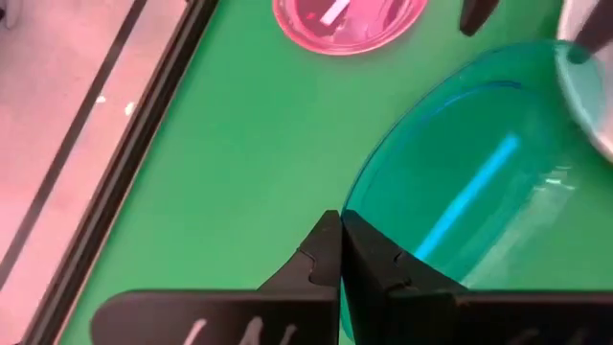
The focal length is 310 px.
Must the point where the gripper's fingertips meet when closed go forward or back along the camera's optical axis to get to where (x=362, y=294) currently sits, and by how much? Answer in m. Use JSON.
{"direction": "back", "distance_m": 0.036}

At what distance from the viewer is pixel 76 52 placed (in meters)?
1.59

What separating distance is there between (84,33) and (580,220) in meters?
2.09

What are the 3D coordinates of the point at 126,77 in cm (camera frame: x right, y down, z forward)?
(-87.9, -47.6, 148.4)

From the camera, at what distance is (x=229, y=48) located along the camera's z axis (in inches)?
13.33

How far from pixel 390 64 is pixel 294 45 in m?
0.10

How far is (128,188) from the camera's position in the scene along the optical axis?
32.6 centimetres

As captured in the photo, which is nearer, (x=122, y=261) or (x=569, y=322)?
(x=569, y=322)

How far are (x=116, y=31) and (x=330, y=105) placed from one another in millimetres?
1732

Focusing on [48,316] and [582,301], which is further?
[48,316]

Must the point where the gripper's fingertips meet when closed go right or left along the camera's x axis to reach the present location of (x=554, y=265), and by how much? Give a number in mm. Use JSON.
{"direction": "right", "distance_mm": 178}

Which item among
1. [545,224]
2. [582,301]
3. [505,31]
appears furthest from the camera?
[505,31]

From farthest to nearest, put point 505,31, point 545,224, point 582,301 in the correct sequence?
point 505,31
point 545,224
point 582,301

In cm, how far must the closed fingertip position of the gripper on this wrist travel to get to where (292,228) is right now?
17.6

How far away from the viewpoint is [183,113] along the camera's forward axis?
0.33 m

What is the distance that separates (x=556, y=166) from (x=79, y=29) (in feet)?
6.92

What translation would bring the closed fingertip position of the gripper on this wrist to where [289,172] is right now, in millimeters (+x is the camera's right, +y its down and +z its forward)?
(-28, -23, 185)

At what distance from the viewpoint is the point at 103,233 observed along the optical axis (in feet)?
1.04

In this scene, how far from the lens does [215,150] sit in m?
0.31

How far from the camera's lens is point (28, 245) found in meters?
1.43

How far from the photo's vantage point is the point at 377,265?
0.219 ft

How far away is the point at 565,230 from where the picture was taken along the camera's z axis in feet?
0.78

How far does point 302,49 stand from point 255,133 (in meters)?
0.10

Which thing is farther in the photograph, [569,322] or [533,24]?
[533,24]

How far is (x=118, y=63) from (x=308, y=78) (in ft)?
5.21

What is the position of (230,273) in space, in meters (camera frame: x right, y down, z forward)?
(-0.072, 0.090, 0.283)

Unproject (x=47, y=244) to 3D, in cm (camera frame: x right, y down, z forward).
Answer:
(-120.2, 31.8, 140.8)
